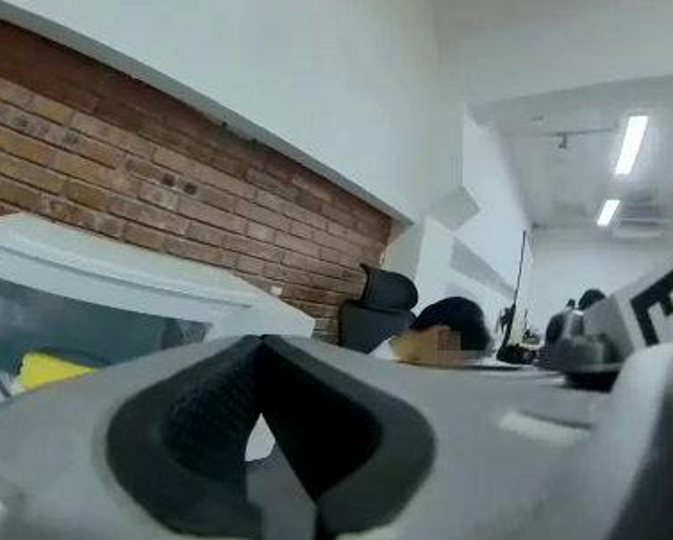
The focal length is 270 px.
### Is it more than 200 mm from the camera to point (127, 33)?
yes

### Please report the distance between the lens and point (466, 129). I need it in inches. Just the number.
52.5

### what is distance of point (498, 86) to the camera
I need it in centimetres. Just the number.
133.0

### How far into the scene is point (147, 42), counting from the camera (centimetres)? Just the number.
38.6

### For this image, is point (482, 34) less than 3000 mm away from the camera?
yes

